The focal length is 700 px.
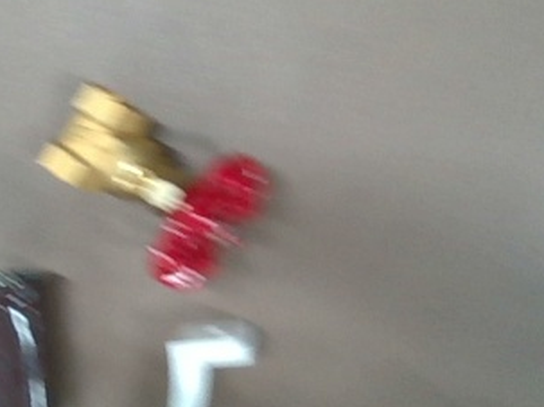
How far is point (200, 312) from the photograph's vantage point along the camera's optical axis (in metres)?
0.27

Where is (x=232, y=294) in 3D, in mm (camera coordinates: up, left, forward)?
(-35, 16, 266)

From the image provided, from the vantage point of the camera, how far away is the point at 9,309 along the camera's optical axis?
0.791 feet

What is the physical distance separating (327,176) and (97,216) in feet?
0.29

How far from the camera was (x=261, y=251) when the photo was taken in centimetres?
26.3

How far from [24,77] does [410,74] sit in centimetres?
14.1

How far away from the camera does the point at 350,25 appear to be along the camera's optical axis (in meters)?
0.25

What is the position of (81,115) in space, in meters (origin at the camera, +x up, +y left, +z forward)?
(0.031, 0.066, 0.237)

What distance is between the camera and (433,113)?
25.7cm

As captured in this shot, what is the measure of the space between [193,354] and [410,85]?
12.3 centimetres

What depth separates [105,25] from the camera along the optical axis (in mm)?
252

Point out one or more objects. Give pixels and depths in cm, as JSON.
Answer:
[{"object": "red handle", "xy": [230, 190], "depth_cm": 22.2}]

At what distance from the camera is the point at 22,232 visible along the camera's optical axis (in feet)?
0.86

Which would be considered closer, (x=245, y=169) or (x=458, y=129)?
(x=245, y=169)

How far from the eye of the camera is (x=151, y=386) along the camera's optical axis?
0.27 meters

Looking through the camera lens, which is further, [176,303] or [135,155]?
[176,303]

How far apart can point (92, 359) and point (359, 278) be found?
0.357 feet

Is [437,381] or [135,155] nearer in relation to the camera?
[135,155]
